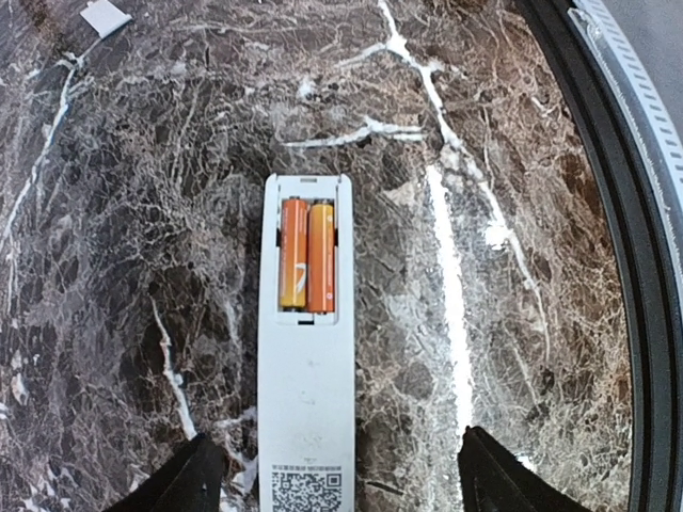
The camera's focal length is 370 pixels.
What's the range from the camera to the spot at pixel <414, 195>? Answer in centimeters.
16.9cm
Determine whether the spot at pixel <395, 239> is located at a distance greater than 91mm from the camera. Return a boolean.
true
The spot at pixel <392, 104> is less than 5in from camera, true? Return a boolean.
false
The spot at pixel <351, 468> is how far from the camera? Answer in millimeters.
117mm
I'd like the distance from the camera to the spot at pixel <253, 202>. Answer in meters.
0.165m
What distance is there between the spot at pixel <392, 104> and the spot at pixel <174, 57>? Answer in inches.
5.4in
